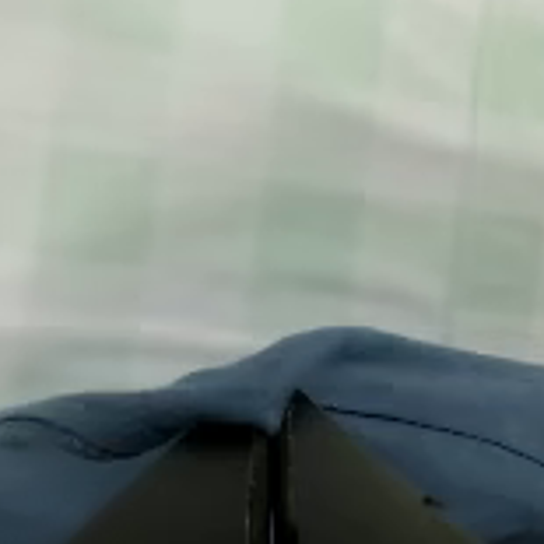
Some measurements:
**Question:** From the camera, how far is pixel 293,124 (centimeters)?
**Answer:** roughly 31.1 cm

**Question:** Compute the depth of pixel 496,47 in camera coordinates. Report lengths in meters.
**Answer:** roughly 0.330 m

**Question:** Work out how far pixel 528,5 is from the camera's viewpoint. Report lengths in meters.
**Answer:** roughly 0.333 m

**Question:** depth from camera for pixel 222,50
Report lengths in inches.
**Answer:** roughly 12.1 in

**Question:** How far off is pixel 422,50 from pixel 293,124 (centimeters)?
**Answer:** roughly 6.0 cm

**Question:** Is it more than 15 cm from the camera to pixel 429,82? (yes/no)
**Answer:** yes

